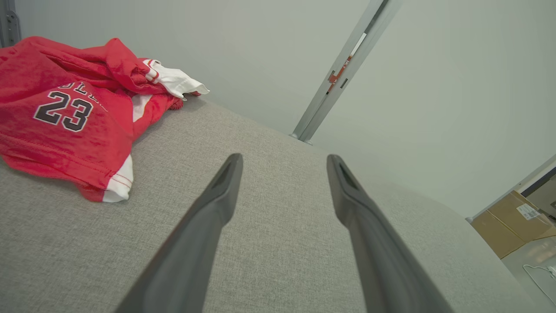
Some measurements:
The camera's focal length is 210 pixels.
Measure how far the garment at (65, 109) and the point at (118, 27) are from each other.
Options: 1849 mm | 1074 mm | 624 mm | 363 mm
624 mm
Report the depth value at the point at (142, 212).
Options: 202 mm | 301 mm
202 mm
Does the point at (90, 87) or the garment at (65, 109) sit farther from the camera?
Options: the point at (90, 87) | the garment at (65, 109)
the point at (90, 87)
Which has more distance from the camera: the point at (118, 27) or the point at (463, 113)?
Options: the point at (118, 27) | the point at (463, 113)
the point at (463, 113)
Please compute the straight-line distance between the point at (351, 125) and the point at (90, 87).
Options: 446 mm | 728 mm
728 mm
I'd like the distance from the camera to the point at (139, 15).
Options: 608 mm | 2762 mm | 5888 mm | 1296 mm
608 mm
